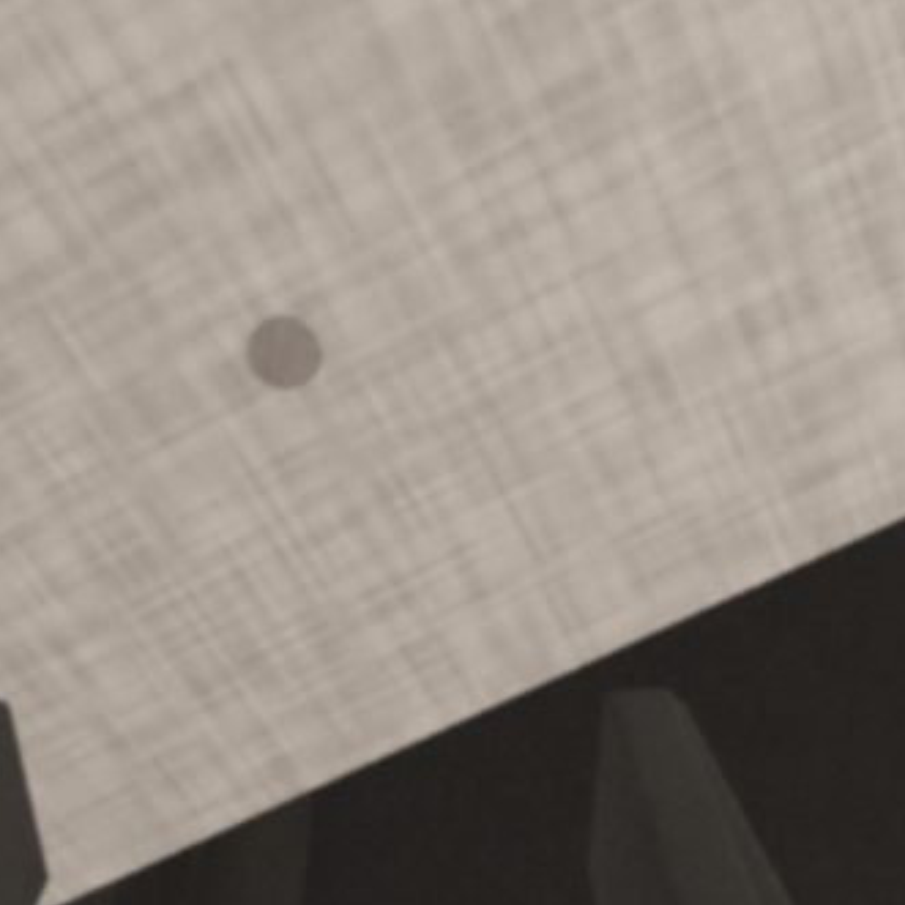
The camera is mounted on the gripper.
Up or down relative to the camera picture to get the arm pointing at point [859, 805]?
down
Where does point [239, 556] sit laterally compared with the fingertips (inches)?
left by 1.7 inches
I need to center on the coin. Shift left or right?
left
